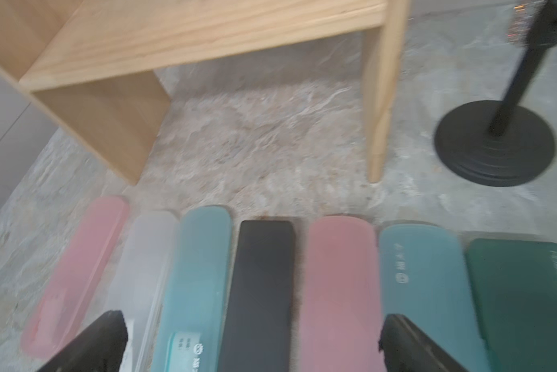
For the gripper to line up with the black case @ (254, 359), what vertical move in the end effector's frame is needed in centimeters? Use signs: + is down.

+19.4

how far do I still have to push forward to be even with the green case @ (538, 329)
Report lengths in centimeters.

8.3

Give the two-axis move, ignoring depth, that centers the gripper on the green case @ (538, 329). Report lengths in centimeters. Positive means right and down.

+23.3, +11.8

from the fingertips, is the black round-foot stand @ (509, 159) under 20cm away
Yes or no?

no

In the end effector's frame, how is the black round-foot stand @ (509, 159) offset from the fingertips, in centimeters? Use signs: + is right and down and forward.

+28.2, +3.6, +21.2

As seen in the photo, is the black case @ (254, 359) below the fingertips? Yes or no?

yes

